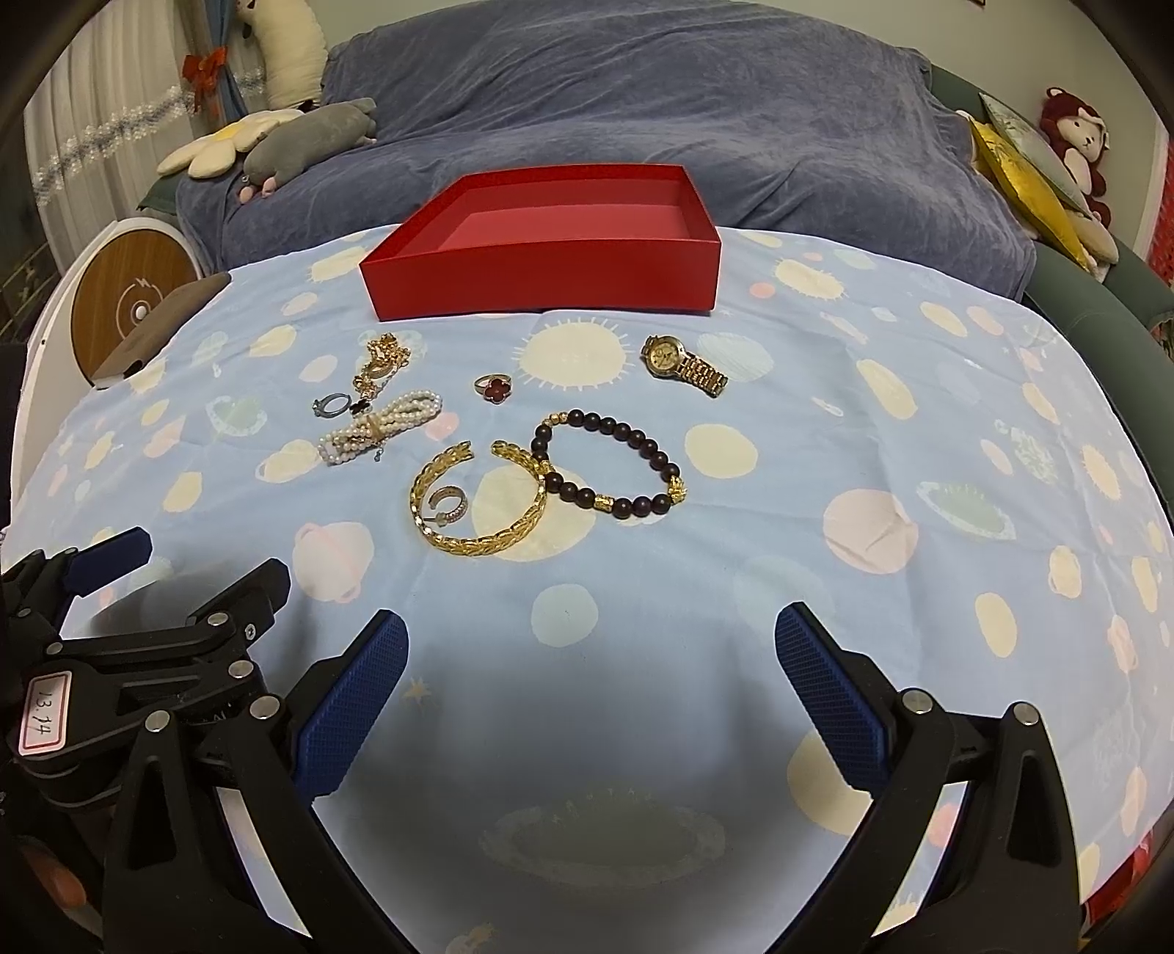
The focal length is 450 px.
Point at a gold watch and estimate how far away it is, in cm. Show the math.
Location: (662, 352)
Endpoints: (643, 348), (727, 380)
Span in the image = sqrt((727 - 643)^2 + (380 - 348)^2) = 90 px
Actual span ≈ 5.0 cm
Depth = focal length * actual span / span in the image = 450 * 5.0 / 90 = 25.0 cm
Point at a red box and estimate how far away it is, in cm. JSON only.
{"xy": [613, 213], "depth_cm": 40.0}
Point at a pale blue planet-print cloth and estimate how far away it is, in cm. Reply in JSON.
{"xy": [593, 759], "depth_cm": 12.3}
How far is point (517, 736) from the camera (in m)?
0.128
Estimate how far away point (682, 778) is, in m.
0.117
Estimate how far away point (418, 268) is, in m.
0.257
